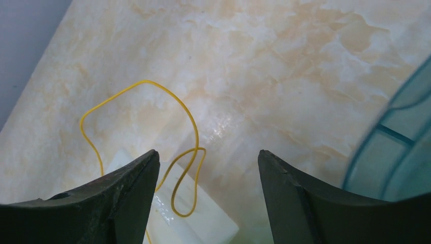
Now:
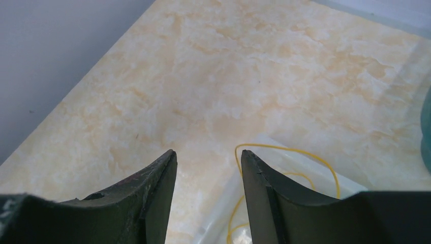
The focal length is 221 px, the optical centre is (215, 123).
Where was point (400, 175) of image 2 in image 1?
hidden
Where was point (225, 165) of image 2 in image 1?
hidden
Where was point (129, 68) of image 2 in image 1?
[77, 39]
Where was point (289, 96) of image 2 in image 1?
[220, 81]
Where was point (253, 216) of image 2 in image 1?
on the gripper
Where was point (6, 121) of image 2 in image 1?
out of view
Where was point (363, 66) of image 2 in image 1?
[335, 30]
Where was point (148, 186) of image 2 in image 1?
on the gripper
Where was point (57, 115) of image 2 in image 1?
[28, 91]
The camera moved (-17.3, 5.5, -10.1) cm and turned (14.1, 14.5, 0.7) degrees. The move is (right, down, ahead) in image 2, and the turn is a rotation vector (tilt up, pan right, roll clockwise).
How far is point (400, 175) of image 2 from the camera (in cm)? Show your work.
Same point in image 1: hidden, so can't triangulate
Depth: about 27.1 cm
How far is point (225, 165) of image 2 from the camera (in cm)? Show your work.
Same point in image 1: hidden, so can't triangulate
Depth: about 32.8 cm
